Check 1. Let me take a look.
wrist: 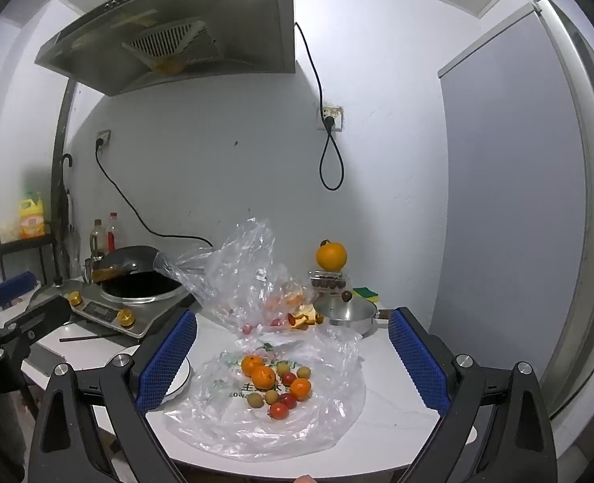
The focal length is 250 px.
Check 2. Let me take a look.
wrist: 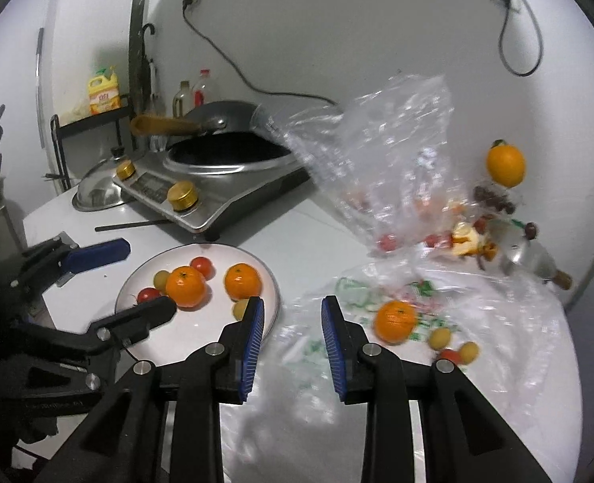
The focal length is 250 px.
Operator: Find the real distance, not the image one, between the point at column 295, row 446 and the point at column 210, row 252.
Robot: 23.9 cm
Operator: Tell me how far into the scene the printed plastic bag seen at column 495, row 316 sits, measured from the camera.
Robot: 21.0 cm
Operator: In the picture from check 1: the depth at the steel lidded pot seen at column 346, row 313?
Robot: 62.0 cm
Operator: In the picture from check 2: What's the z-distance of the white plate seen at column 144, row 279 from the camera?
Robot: 24.7 cm
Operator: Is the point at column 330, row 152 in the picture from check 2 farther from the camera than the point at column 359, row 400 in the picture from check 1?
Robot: Yes
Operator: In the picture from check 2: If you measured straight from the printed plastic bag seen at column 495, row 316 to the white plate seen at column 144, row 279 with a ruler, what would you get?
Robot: 41.8 cm
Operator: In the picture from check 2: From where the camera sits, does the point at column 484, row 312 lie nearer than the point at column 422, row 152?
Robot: Yes
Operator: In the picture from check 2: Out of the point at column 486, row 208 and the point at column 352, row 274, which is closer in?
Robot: The point at column 352, row 274
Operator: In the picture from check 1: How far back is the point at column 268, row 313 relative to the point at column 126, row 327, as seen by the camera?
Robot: 17.7 cm
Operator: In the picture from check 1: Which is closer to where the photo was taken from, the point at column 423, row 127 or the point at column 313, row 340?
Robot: The point at column 313, row 340
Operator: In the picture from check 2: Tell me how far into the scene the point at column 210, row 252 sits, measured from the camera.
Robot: 29.5 cm
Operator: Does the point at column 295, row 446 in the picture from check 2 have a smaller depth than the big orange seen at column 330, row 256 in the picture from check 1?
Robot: Yes
